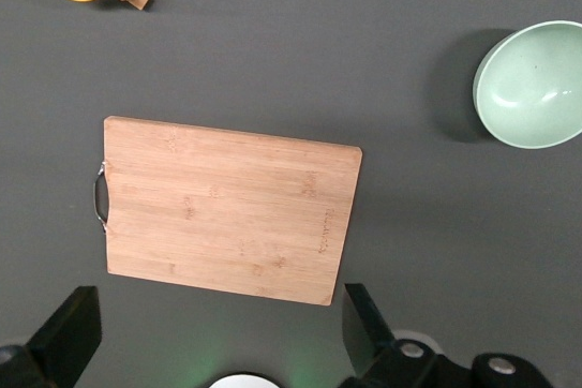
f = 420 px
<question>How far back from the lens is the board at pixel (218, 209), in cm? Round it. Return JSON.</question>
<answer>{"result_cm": 56}</answer>
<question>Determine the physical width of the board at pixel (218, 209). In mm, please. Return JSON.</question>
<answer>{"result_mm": 325}</answer>
